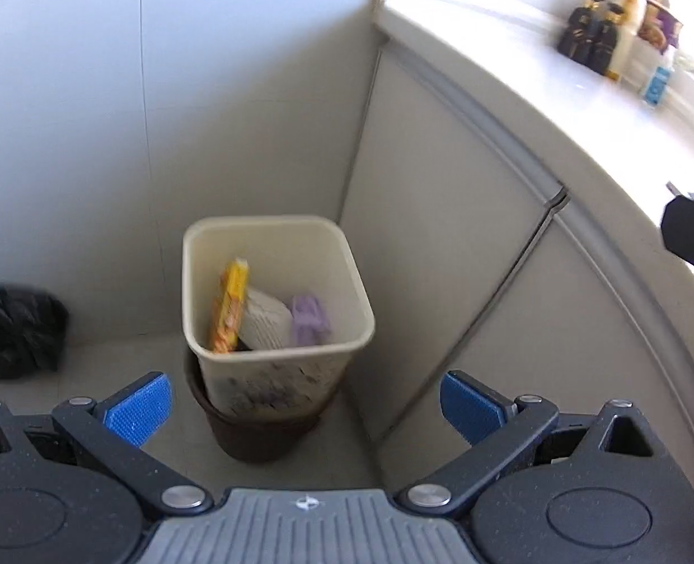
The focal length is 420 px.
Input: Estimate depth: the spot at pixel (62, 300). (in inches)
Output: Approximately 24.9 inches.
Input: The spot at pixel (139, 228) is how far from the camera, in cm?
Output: Roughly 59.2 centimeters from the viewpoint.
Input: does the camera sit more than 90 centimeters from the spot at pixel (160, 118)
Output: No
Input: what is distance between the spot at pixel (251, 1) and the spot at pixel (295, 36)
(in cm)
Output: Roughly 7.7 centimeters.
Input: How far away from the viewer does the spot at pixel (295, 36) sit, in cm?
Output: Roughly 45.7 centimeters from the viewpoint.
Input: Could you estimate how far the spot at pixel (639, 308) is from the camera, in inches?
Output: The spot at pixel (639, 308) sits about 9.5 inches away.
